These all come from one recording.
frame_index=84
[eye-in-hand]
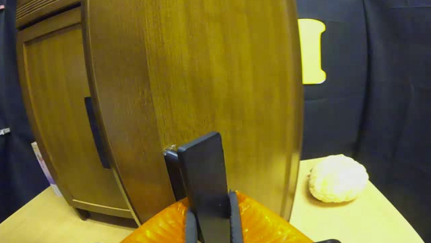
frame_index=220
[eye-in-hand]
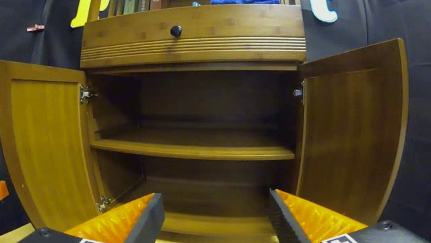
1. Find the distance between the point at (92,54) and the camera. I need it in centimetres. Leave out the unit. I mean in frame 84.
7.2
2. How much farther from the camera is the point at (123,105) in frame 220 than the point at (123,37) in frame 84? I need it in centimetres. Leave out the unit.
60.1
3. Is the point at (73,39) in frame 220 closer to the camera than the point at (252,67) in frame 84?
no
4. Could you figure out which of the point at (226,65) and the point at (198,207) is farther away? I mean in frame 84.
point at (226,65)
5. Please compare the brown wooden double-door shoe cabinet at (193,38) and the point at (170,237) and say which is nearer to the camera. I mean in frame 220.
brown wooden double-door shoe cabinet at (193,38)
